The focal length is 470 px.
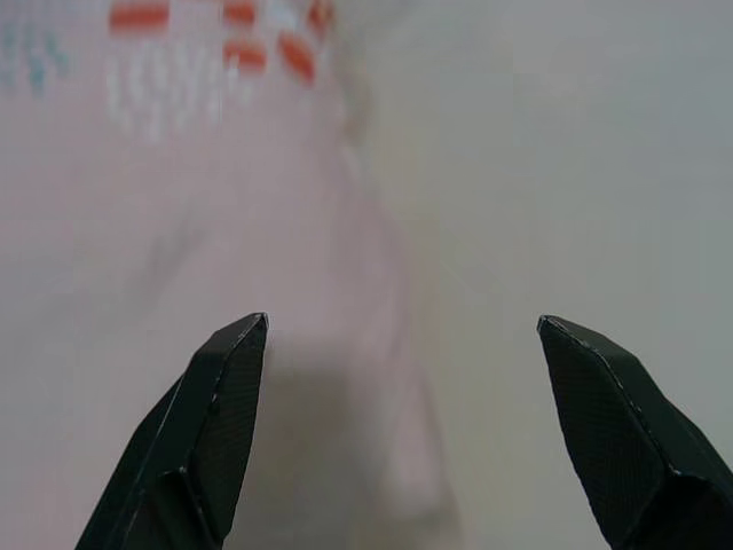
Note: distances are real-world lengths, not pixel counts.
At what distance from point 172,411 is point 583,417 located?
0.254 ft

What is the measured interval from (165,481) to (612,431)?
0.243 ft

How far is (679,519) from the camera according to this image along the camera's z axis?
0.07 meters

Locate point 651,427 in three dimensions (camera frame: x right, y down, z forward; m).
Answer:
(0.045, 0.026, 0.073)

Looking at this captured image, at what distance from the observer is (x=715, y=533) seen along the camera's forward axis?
6.5cm

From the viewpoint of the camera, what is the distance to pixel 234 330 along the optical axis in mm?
102

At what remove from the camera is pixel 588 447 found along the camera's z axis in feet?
0.29

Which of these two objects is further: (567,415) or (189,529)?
(567,415)

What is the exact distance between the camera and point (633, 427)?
0.07m

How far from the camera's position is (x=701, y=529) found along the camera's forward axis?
6.6 cm

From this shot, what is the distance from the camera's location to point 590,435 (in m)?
0.09

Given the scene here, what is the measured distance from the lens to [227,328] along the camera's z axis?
0.10 metres

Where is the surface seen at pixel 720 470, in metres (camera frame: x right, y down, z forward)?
(0.051, 0.029, 0.066)
